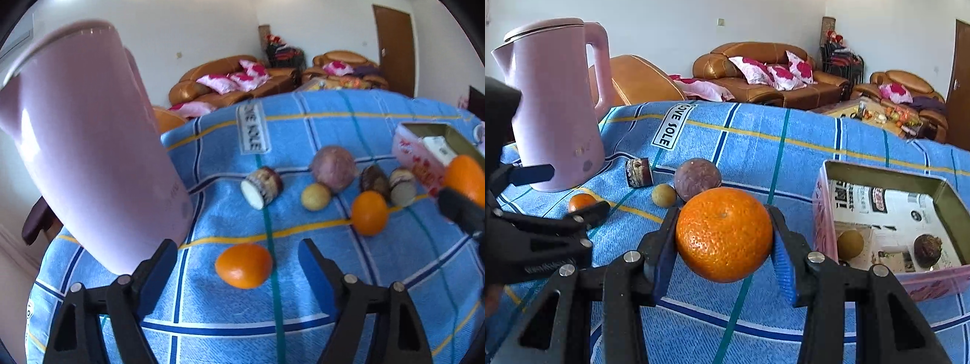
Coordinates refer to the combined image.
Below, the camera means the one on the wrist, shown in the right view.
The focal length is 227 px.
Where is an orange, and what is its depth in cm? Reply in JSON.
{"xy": [724, 235], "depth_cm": 8.7}
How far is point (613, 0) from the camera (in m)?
1.526
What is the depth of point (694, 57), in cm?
232.6
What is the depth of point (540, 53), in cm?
16.9
